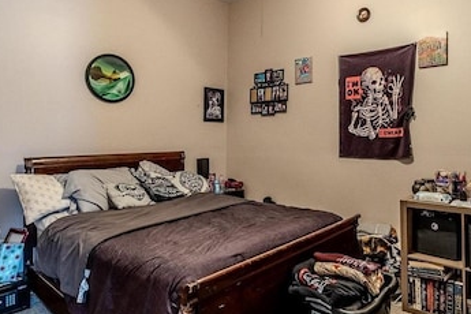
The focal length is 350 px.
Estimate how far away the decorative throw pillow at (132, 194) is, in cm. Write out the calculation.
Opposite edges: (108, 198), (147, 193)
Actual size ≈ 32.8 cm
Size in pixels = √((147 - 108)² + (198 - 193)²) = 39 px
Distance from the camera = focal length · actual size / size in pixels = 350 · 32.8 / 39 = 294.4 cm
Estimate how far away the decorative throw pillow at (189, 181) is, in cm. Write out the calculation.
Opposite edges: (172, 181), (208, 181)
Actual size ≈ 35.8 cm
Size in pixels = 208 - 172 = 36 px
Distance from the camera = focal length · actual size / size in pixels = 350 · 35.8 / 36 = 348.1 cm
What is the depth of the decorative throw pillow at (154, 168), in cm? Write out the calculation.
Opposite edges: (139, 162), (170, 176)
Actual size ≈ 34.3 cm
Size in pixels = √((170 - 139)² + (176 - 162)²) = 34 px
Distance from the camera = focal length · actual size / size in pixels = 350 · 34.3 / 34 = 353.1 cm
